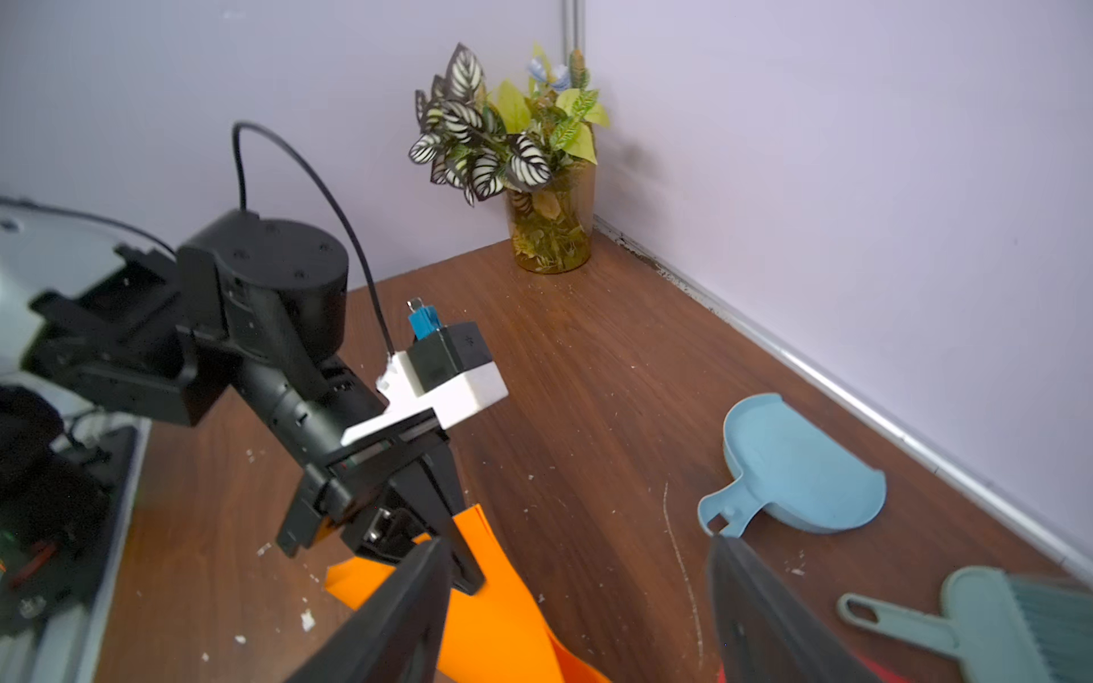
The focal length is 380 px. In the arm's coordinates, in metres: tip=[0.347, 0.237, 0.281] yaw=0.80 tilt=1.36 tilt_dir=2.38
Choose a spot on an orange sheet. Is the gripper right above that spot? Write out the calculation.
Orange sheet: at (491, 596)
Spot straight below the gripper: below the image
Error right in the image ≈ -0.050 m
Error up in the image ≈ 0.048 m
Image right, in the arm's axes = (cos(yaw), sin(yaw)) = (cos(0.80), sin(0.80)) = (0.697, 0.717)
Image up, in the arm's axes = (-sin(yaw), cos(yaw)) = (-0.717, 0.697)
Move = error right × image right + error up × image up = -0.050 × (0.697, 0.717) + 0.048 × (-0.717, 0.697) = (-0.069, -0.002) m
New position = tip + move = (0.347, 0.237) + (-0.069, -0.002) = (0.278, 0.235) m
Length of the move = √((-0.069)² + (-0.002)²) = 0.069 m
Lined up (within 0.02 m)? 0.069 ≥ 0.02, so no
